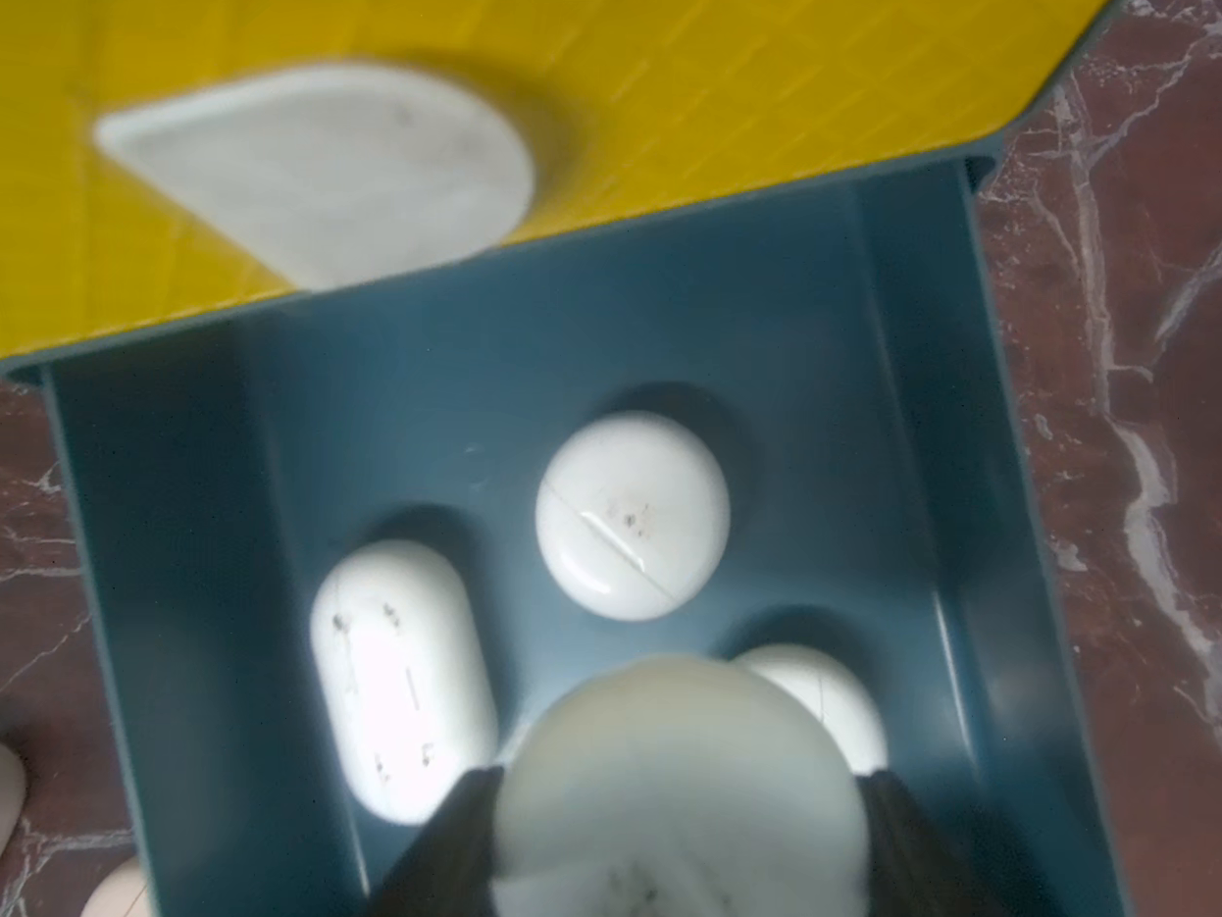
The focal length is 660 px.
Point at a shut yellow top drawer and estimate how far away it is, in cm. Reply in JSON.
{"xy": [666, 0], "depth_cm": 6.8}
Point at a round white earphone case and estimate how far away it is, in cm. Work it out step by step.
Position in the image: (681, 853)
Endpoints: (494, 839), (867, 839)
Apparent span = 867 - 494 = 373 px
Real span ≈ 4.6 cm
Depth = focal length · real span / apparent span = 660 · 4.6 / 373 = 8.1 cm
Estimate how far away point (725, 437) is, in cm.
18.3
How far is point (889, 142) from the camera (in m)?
0.104
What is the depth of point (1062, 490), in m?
0.251
